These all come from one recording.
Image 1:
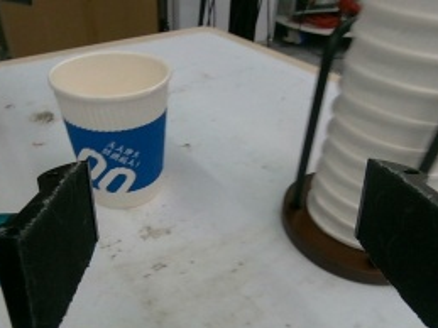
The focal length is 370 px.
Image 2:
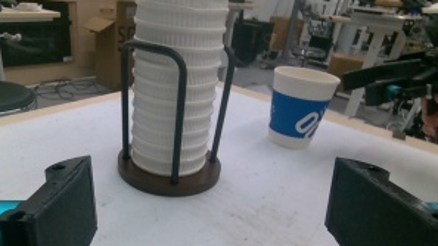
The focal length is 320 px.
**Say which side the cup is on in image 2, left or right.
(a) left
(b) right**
(b) right

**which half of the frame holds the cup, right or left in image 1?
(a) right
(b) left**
(b) left

